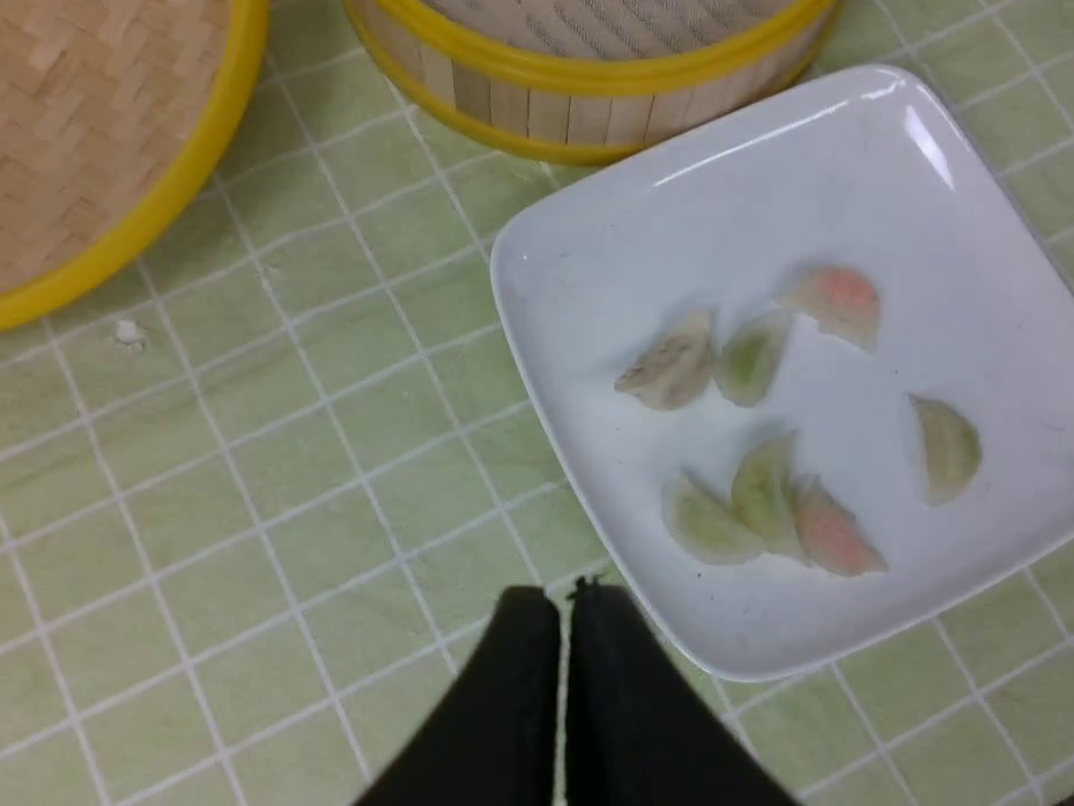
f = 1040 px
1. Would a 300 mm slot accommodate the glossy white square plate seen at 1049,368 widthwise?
yes
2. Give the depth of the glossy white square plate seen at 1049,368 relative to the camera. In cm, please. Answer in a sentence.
The camera sees the glossy white square plate seen at 1049,368 at a depth of 46.7 cm.
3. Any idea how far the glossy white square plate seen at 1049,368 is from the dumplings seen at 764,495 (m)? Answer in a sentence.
The vector from the glossy white square plate seen at 1049,368 to the dumplings seen at 764,495 has a length of 0.144 m.
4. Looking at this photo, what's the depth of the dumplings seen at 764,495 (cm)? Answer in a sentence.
From the viewpoint of this photo, the dumplings seen at 764,495 is 44.4 cm away.
